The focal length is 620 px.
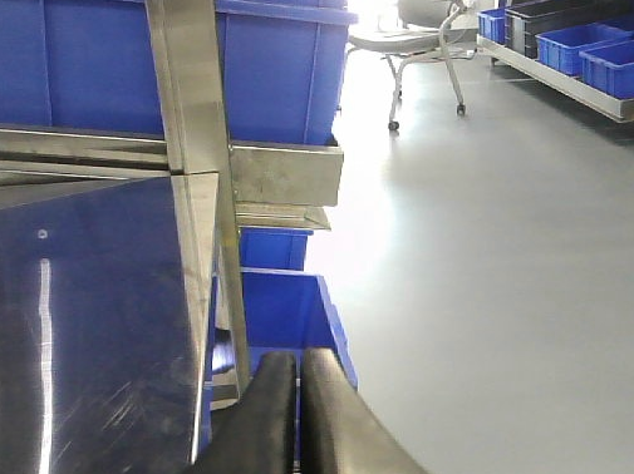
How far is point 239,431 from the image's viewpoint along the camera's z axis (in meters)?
0.09

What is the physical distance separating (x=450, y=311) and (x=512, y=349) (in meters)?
0.22

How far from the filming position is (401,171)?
2.85m

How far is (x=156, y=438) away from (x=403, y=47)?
3245 mm

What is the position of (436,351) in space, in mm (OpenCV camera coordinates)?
(316, 306, 1665)

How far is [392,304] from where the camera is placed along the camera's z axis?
187.7cm

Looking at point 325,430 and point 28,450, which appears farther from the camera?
point 28,450

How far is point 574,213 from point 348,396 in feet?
8.23

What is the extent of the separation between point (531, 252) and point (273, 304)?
1.17 meters

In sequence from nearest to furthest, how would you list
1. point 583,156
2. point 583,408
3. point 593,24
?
point 583,408 → point 583,156 → point 593,24

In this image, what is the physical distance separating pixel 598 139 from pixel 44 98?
3.00 m

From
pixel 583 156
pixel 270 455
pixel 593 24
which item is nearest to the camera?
pixel 270 455

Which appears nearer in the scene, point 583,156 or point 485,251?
point 485,251

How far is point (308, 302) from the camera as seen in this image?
4.274 ft

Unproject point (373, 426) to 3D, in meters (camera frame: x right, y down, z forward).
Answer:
(0.008, 0.027, 0.089)

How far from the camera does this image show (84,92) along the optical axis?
27.76 inches

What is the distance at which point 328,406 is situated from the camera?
93 millimetres

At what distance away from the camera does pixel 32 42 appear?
673mm

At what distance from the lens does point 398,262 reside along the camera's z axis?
82.74 inches

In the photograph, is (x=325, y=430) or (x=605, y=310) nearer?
(x=325, y=430)

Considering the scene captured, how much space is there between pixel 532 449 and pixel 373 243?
1001 millimetres

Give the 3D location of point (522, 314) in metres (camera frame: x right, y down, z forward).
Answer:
(0.591, 0.223, 1.819)

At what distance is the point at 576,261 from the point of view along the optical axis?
2.09 m
